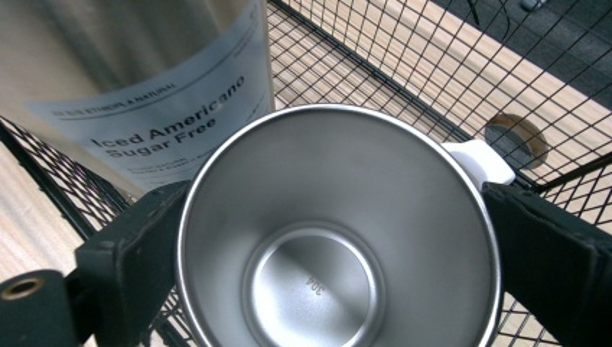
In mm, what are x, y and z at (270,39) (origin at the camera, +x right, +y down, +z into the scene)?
(-30, -116, 272)

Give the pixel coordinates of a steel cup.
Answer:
(332, 239)

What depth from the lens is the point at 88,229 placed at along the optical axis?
0.097m

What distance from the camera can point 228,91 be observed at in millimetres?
91

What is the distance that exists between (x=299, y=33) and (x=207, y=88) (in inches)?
8.64

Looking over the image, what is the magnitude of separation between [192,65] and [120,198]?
161 millimetres

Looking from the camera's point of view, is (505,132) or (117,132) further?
(505,132)

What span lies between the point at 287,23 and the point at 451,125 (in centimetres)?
16.6

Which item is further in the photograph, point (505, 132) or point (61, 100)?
point (505, 132)

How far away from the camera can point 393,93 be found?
253 millimetres

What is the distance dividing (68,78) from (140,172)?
4.5 cm

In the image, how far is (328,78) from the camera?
0.256 metres

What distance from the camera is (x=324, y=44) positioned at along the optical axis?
0.895ft

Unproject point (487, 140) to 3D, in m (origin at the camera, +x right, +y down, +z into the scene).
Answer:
(0.144, -0.025, 0.247)

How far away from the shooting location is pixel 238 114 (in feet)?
0.325

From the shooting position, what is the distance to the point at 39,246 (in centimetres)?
19.1

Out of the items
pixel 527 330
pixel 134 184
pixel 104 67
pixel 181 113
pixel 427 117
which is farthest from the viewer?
pixel 427 117

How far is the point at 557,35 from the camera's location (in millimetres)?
1156

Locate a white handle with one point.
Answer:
(478,159)
